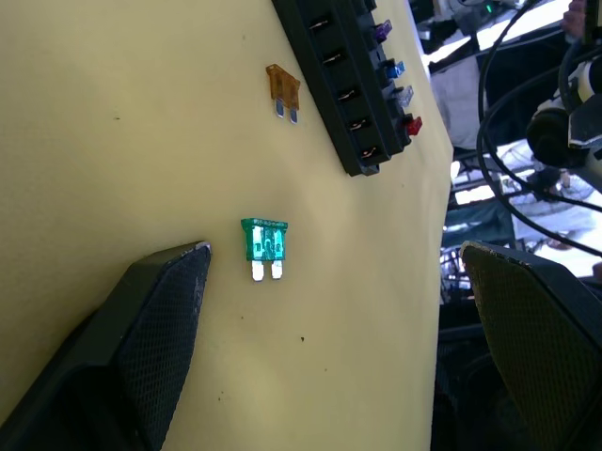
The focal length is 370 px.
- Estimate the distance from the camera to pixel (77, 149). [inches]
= 2.9
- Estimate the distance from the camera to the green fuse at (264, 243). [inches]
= 4.4
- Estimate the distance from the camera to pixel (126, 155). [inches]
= 3.3
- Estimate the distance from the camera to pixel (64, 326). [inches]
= 2.6
